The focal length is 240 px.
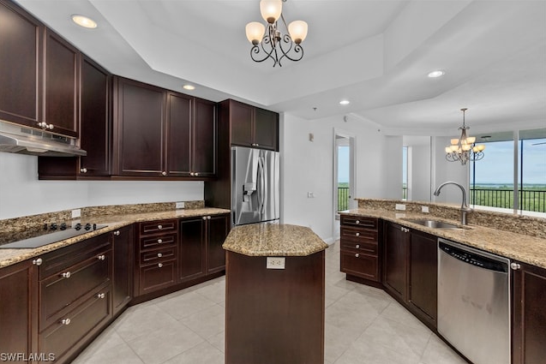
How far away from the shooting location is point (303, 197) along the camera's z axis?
4352mm

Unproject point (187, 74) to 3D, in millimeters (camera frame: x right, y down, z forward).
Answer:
(-973, -1226, 2764)

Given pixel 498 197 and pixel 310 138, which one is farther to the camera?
pixel 498 197

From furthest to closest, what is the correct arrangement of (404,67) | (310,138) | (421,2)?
(310,138) > (404,67) > (421,2)

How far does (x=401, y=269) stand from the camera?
2.59 metres

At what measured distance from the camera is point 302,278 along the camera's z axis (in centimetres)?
156

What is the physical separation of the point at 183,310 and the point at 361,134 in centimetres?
515

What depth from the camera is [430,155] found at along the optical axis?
757cm

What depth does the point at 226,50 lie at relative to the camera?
9.68ft

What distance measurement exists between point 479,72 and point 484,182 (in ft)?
20.1

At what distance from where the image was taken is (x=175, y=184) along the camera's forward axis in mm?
3509

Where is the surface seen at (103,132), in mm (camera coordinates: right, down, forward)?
(-1781, -521, 2554)

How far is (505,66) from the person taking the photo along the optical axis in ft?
10.3

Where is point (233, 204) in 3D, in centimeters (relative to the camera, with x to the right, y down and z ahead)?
(-54, 31, 336)

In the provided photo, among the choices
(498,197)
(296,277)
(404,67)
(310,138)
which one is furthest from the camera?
(498,197)

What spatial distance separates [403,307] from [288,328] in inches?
67.3

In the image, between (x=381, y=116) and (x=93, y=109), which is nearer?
(x=93, y=109)

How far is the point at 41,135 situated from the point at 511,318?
3497mm

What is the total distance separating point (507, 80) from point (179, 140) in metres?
4.73

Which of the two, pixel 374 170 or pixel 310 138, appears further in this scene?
pixel 374 170

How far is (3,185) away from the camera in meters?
1.95

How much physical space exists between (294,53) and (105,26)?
196cm

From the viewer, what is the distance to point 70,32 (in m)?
1.94
